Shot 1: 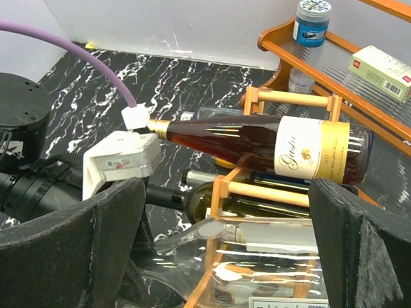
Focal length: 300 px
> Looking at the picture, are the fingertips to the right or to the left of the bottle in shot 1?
Left.
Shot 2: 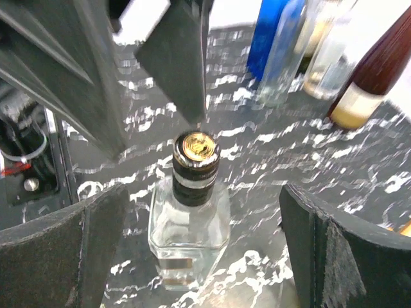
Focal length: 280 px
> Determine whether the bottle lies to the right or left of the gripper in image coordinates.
Right.
